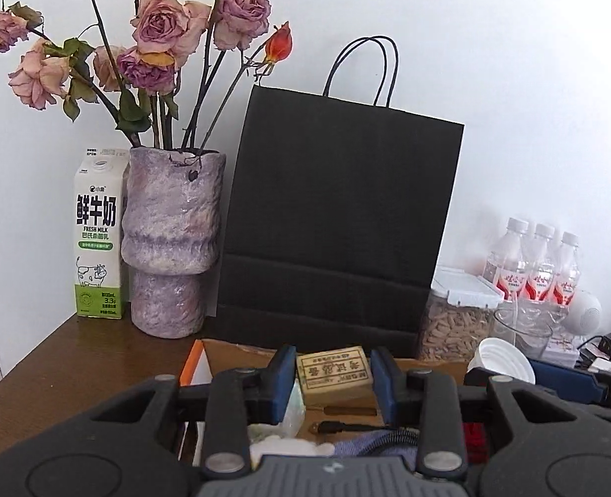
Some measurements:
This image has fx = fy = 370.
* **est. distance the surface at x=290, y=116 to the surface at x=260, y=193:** 3.7 in
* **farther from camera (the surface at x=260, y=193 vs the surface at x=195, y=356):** The surface at x=260, y=193
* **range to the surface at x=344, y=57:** 17.3 in
